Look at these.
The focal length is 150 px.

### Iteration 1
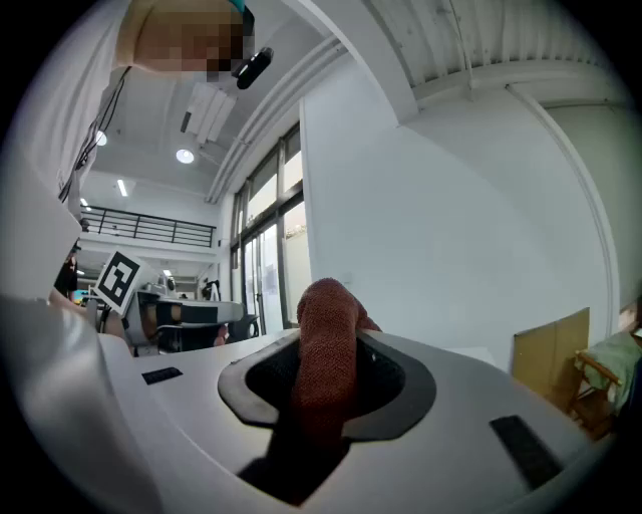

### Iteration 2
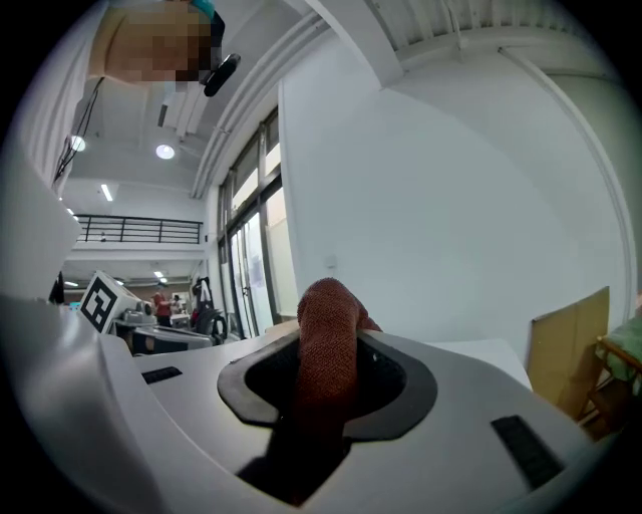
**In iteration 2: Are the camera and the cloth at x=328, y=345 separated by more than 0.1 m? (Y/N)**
N

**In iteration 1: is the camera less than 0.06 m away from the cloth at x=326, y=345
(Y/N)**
N

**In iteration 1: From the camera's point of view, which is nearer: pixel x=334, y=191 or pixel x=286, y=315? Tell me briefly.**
Pretty sure it's pixel x=334, y=191.

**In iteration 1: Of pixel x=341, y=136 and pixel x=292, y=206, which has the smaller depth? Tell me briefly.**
Should be pixel x=341, y=136.

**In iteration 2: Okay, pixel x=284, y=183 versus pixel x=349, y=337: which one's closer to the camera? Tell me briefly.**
Going with pixel x=349, y=337.

